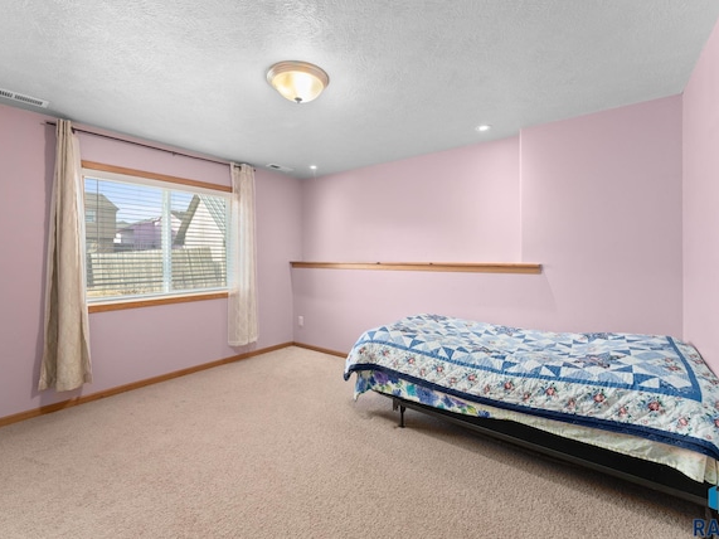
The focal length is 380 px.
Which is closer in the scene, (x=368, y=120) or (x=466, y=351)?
(x=466, y=351)

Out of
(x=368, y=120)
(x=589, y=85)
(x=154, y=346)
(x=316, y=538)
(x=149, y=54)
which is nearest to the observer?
(x=316, y=538)

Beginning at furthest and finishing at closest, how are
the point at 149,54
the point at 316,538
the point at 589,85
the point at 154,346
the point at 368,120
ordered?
1. the point at 154,346
2. the point at 368,120
3. the point at 589,85
4. the point at 149,54
5. the point at 316,538

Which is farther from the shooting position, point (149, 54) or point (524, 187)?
point (524, 187)

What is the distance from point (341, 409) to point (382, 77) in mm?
2391

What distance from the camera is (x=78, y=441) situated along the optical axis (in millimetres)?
2449

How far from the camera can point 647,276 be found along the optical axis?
9.01ft

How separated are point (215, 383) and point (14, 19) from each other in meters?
2.89

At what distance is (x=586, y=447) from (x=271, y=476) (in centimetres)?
172

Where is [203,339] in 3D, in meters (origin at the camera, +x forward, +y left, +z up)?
(3.93, 1.65, -0.74)

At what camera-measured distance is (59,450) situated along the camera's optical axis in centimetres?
234

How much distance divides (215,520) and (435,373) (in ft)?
4.82

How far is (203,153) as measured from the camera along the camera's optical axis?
3830 millimetres

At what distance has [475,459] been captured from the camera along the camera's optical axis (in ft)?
7.59

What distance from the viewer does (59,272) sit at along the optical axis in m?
2.83

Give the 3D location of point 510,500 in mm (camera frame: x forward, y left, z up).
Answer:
(1955, -767, -1177)

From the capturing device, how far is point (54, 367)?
285 cm

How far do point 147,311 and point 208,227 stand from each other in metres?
1.08

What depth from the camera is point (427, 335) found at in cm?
283

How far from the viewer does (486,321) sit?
11.4ft

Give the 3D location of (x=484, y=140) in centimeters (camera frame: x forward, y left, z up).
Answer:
(348, -113, 117)

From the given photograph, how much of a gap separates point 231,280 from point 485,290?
8.83ft

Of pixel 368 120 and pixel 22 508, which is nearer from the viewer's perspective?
pixel 22 508
